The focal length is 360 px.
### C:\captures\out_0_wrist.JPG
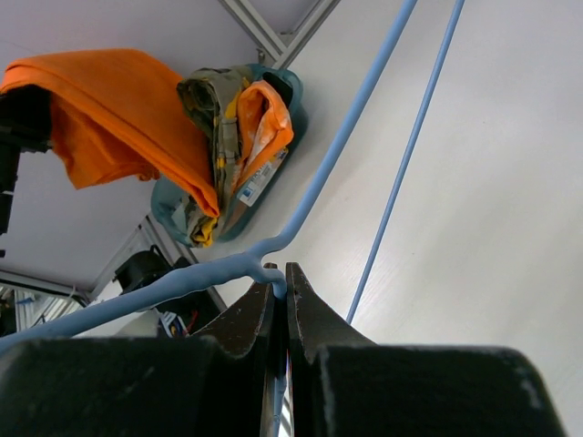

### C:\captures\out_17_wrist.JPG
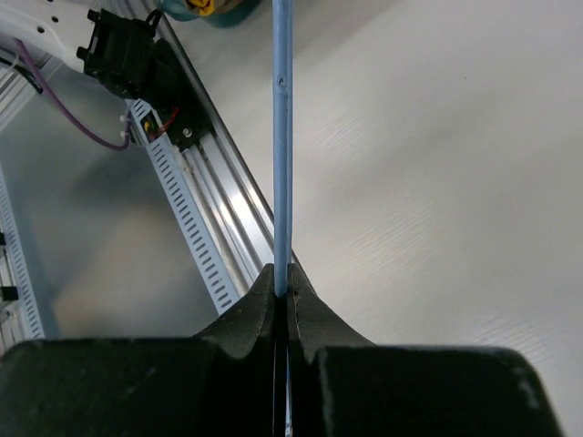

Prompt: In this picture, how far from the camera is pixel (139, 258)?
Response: 54.9 cm.

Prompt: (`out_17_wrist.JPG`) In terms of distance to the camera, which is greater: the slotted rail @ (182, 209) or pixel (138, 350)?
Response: The slotted rail @ (182, 209).

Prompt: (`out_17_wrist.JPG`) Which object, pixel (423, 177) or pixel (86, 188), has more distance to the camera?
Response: Pixel (86, 188).

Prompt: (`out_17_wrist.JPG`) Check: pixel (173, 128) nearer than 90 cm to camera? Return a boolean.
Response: True

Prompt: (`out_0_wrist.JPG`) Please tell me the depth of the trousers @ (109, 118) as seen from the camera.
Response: 44.1 cm.

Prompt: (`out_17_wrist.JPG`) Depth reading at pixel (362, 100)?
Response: 43.1 cm.

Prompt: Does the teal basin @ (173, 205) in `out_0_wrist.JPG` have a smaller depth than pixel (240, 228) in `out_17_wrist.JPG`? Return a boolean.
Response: False

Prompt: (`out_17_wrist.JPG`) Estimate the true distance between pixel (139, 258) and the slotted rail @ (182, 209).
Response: 10.8 cm.

